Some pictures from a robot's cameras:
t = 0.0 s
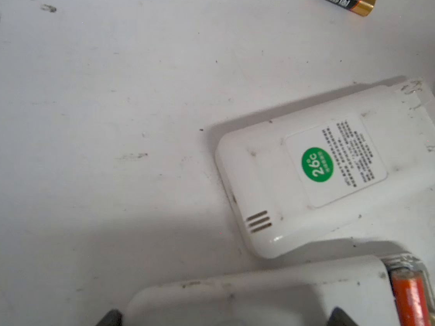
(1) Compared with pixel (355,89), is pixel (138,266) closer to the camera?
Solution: yes
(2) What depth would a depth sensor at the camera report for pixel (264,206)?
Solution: approximately 0.106 metres
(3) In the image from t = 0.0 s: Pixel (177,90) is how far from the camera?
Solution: approximately 0.132 metres
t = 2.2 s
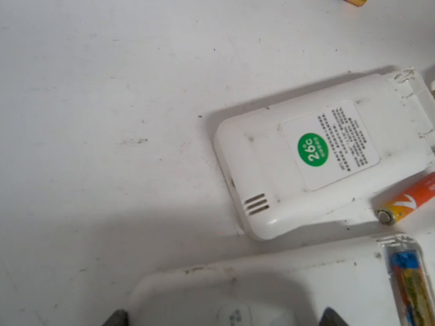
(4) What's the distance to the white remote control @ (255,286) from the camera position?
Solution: approximately 0.101 metres
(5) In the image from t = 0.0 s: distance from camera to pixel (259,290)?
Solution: approximately 0.099 metres
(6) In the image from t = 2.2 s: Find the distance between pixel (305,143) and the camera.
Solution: approximately 0.118 metres
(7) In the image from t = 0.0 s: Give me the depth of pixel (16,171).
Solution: approximately 0.110 metres
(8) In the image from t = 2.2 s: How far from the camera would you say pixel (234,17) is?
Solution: approximately 0.152 metres
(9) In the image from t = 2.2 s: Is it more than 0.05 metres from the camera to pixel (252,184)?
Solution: yes
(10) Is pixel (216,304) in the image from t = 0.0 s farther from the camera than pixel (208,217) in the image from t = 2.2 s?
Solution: no
